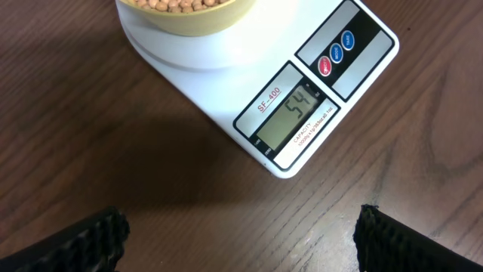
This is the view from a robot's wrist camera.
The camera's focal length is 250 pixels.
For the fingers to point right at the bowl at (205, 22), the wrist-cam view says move up.
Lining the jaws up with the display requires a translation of 0.043 metres right and 0.011 metres up.
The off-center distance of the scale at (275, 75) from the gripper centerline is 0.025 metres right.
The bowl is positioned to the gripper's left.
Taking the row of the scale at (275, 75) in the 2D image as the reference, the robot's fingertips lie below it.
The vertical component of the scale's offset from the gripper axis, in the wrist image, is 0.031 metres up.
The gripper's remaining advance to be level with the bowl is 0.093 metres.
